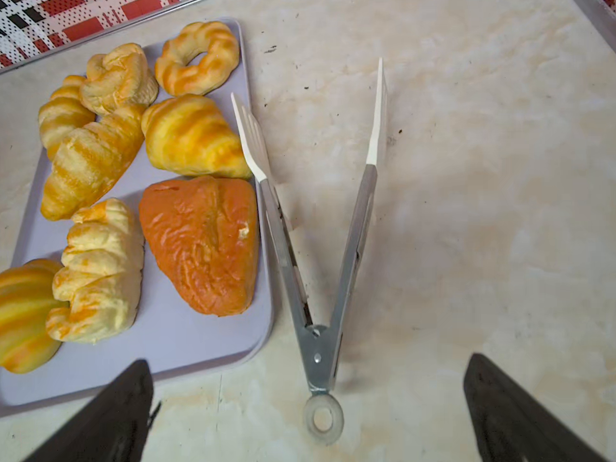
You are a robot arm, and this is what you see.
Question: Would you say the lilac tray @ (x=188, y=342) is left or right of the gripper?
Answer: left

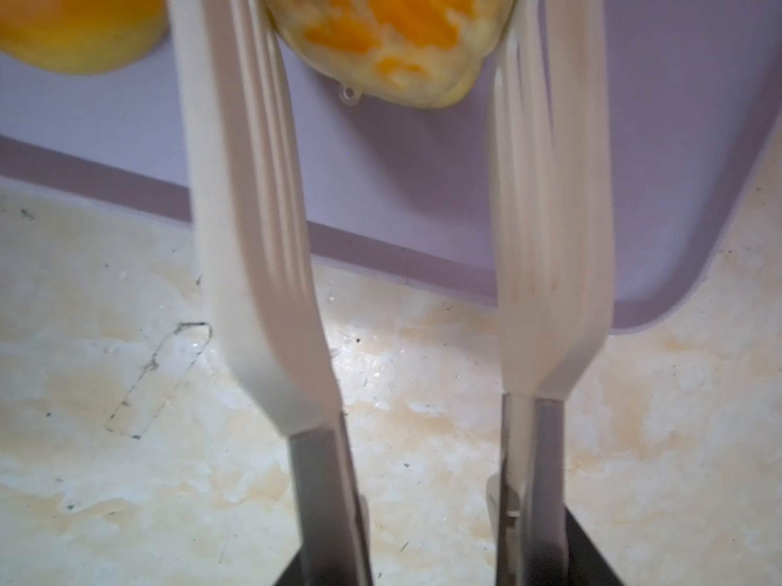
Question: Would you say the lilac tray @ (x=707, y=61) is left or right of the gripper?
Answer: right

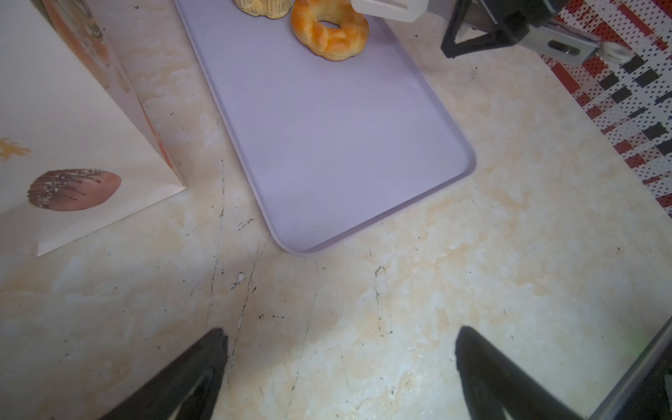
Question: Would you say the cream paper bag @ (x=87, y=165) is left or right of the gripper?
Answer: left

